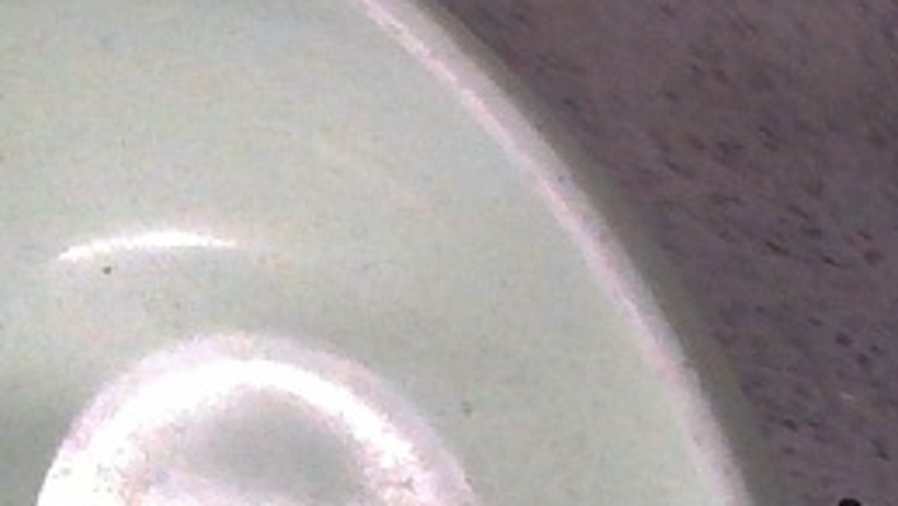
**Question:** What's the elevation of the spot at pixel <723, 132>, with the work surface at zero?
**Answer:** 0.000 metres

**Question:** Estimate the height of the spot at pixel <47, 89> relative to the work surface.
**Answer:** 0.139 metres

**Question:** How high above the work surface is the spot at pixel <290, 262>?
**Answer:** 0.124 metres

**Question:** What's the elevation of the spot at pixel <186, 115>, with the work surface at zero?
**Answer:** 0.136 metres

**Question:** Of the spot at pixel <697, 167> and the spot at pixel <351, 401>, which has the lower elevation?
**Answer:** the spot at pixel <697, 167>

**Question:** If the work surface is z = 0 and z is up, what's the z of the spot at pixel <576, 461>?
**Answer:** 0.123 metres

